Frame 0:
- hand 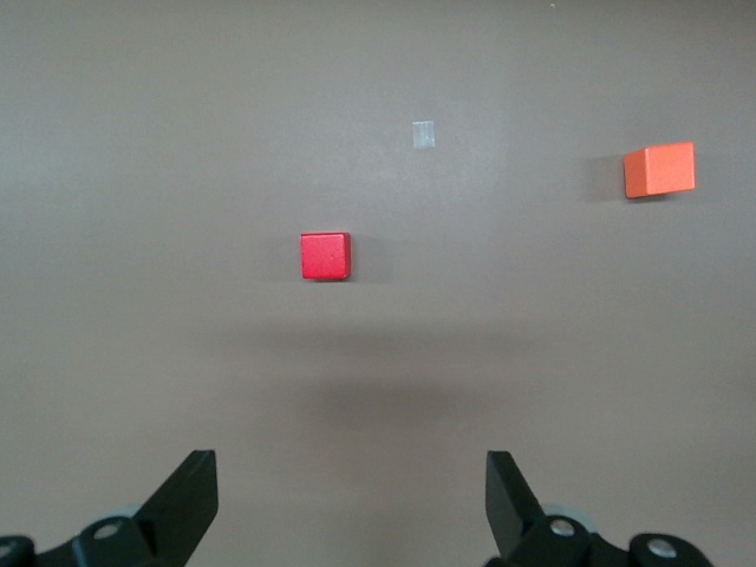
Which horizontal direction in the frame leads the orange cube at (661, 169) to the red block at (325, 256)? left
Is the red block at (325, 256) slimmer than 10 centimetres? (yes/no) yes
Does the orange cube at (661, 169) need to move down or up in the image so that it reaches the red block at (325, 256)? down
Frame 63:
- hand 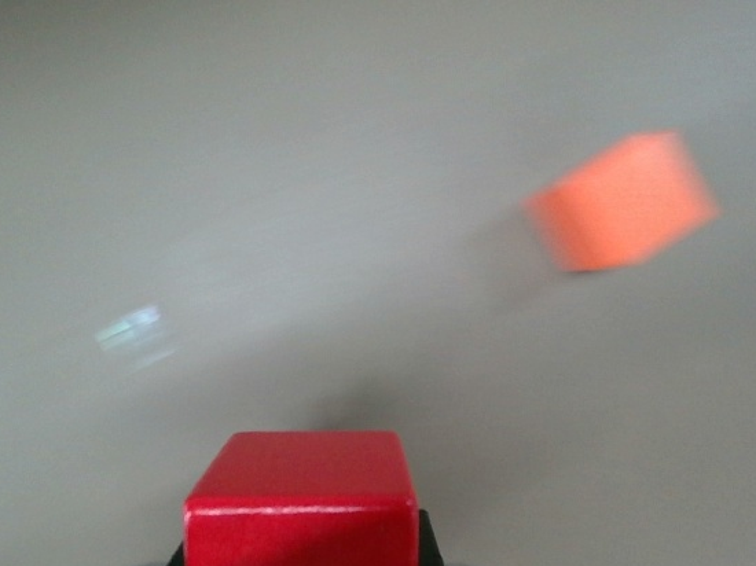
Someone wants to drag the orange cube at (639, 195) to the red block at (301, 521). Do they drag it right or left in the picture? left
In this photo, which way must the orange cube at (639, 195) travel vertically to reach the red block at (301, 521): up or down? down
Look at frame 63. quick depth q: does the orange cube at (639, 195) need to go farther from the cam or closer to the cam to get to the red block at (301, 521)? closer
